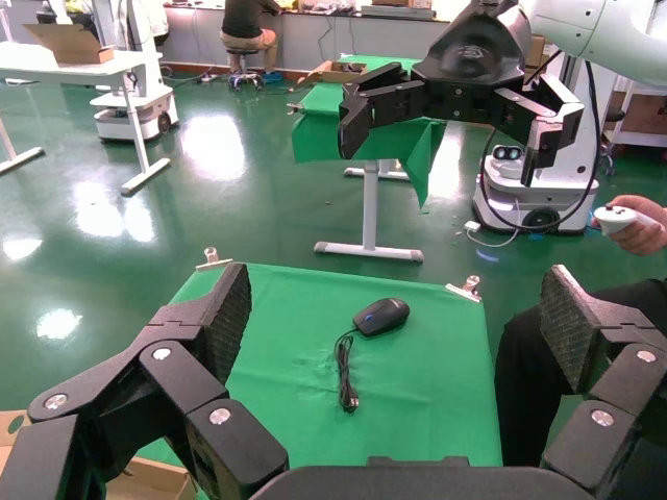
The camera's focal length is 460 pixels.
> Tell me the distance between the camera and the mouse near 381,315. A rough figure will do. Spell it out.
Three feet
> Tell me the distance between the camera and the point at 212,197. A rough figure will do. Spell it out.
Ten feet
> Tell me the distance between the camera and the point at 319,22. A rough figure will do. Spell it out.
Seventeen feet
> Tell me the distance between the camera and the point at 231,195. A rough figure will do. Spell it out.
Ten feet
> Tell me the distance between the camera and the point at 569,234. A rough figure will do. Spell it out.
Nine feet
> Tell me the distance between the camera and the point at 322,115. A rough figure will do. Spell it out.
Seven feet
